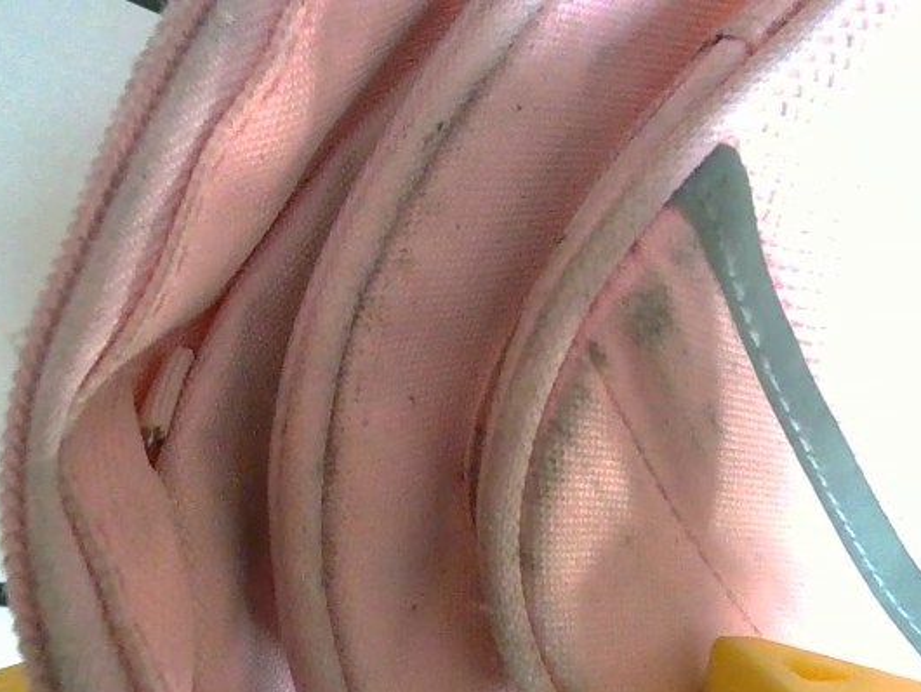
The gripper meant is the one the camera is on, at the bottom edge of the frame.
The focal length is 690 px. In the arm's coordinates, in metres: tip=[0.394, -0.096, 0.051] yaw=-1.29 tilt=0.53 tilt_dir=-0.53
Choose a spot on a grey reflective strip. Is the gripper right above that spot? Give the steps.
Grey reflective strip: at (715, 199)
Where the gripper would land: (431, 671)
Error right in the picture: about 0.029 m
Error up in the picture: about 0.061 m
Picture right, in the arm's axes = (cos(yaw), sin(yaw)) = (cos(-1.29), sin(-1.29)) = (0.277, -0.961)
Picture up, in the arm's axes = (-sin(yaw), cos(yaw)) = (0.961, 0.277)
Move = error right * picture right + error up * picture up = 0.029 * (0.277, -0.961) + 0.061 * (0.961, 0.277) = (0.067, -0.011) m
New position = tip + move = (0.394, -0.096) + (0.067, -0.011) = (0.461, -0.107) m
Length of the move = sqrt(0.067^2 + (-0.011)^2) = 0.068 m
Lined up (within 0.02 m)? 0.068 >= 0.02, so no
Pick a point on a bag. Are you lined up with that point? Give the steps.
Bag: at (480, 365)
Where the gripper would land: (431, 671)
Error right in the picture: about 0.001 m
Error up in the picture: about 0.041 m
Picture right, in the arm's axes = (cos(yaw), sin(yaw)) = (cos(-1.29), sin(-1.29)) = (0.277, -0.961)
Picture up, in the arm's axes = (-sin(yaw), cos(yaw)) = (0.961, 0.277)
Move = error right * picture right + error up * picture up = 0.001 * (0.277, -0.961) + 0.041 * (0.961, 0.277) = (0.040, 0.010) m
New position = tip + move = (0.394, -0.096) + (0.040, 0.010) = (0.434, -0.086) m
Length of the move = sqrt(0.040^2 + 0.010^2) = 0.041 m
Lined up (within 0.02 m)? 0.041 >= 0.02, so no
